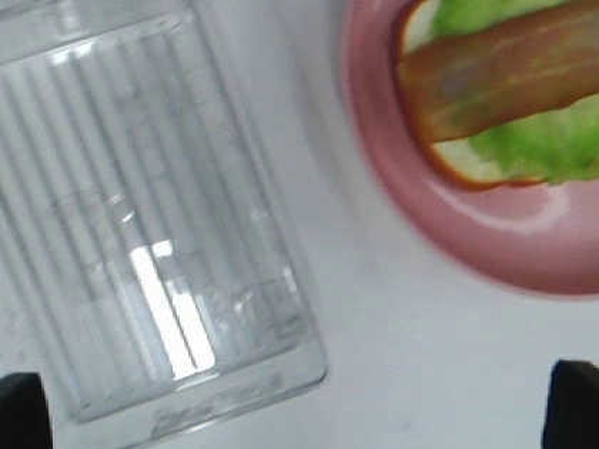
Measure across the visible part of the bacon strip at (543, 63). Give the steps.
Real size ≈ 4.2 cm
Edges: (529, 15), (556, 108)
Size in the image = √((556 - 529)² + (108 - 15)²) = 97 px
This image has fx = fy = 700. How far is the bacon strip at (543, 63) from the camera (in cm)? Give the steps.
Distance = focal length × real size / size in the image = 700 × 4.2 / 97 = 30.3 cm
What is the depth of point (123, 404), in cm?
33.9
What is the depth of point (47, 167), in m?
0.33
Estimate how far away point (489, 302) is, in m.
0.35
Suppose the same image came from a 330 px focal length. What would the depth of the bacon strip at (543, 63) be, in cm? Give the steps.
Distance = focal length × real size / size in the image = 330 × 4.2 / 97 = 14.3 cm
